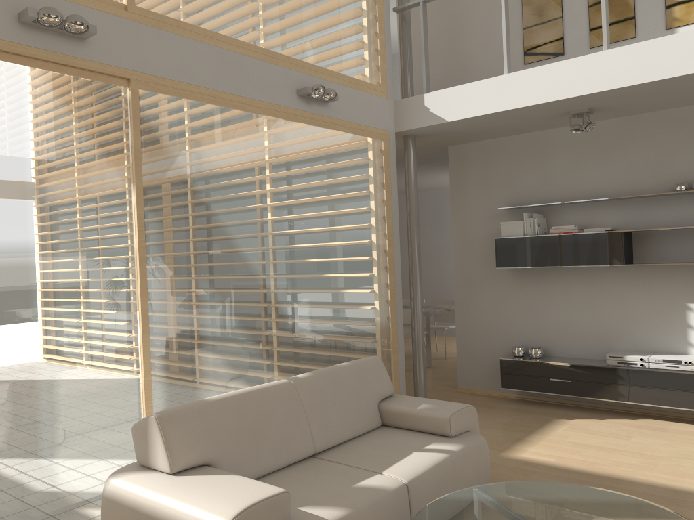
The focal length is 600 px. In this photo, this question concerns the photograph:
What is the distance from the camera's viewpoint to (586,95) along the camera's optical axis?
182 inches

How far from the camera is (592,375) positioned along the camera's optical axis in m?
5.43

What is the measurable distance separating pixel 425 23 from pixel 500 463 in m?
3.90

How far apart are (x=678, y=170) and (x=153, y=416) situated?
15.5 ft

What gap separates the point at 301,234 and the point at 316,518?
2.51 metres

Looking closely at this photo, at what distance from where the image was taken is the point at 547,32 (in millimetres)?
5877

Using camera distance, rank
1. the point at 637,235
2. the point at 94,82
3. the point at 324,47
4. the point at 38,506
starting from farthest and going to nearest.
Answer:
the point at 637,235 > the point at 324,47 > the point at 94,82 > the point at 38,506

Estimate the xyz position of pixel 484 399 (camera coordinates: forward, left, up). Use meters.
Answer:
(6.22, -1.42, -1.44)

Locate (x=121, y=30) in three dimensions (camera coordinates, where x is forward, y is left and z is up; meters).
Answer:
(3.54, 1.33, 1.35)

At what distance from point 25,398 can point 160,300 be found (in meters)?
0.92

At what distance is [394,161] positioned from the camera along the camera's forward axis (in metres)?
5.72

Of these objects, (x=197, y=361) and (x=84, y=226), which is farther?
(x=197, y=361)

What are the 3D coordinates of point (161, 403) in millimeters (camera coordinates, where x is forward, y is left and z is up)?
(3682, 1136, -882)

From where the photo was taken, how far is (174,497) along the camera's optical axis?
8.25 ft

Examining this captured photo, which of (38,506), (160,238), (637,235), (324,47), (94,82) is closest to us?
(38,506)

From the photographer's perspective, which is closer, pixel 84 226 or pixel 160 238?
pixel 84 226

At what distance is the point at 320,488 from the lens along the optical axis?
2.88 metres

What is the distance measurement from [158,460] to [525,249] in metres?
4.11

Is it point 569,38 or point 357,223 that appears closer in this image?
point 357,223

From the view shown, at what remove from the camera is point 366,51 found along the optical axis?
17.8ft

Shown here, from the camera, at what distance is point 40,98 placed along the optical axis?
3.20 m

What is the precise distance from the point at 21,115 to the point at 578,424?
15.6 ft

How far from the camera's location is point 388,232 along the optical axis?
18.4ft
